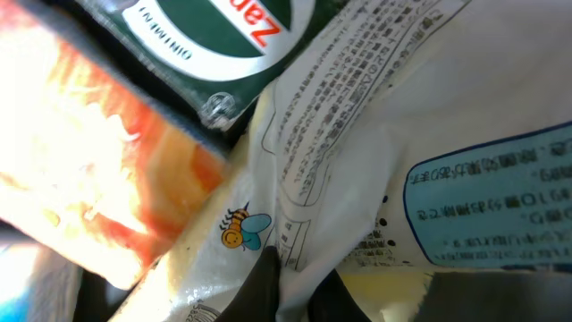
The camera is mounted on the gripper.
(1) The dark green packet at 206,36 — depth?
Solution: About 9.3 cm.
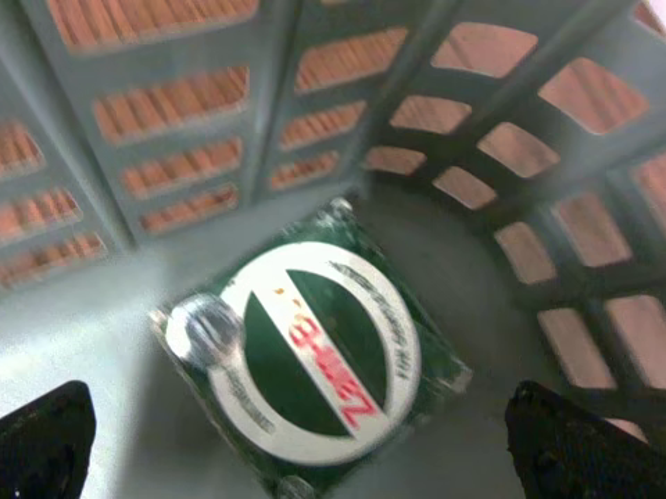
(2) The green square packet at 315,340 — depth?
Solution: About 12.2 cm.
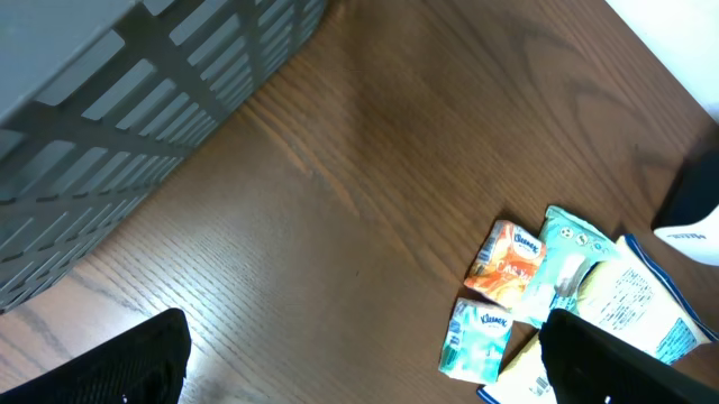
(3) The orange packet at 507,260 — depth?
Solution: About 34.1 cm.
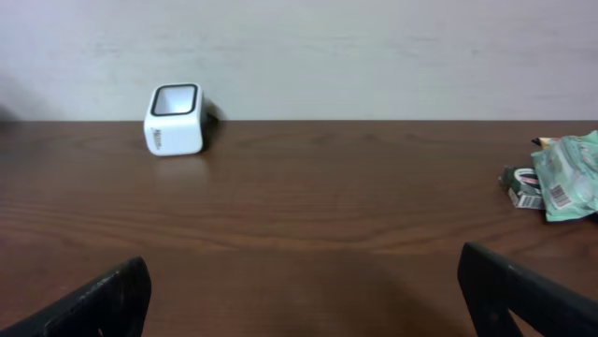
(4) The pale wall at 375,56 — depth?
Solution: About 53.5 cm.
